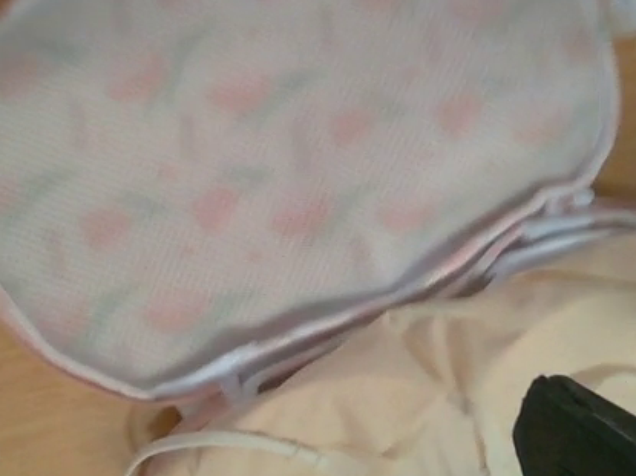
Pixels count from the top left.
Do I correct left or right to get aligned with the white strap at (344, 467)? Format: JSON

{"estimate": "right"}

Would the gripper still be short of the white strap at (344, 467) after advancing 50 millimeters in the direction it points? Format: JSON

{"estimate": true}

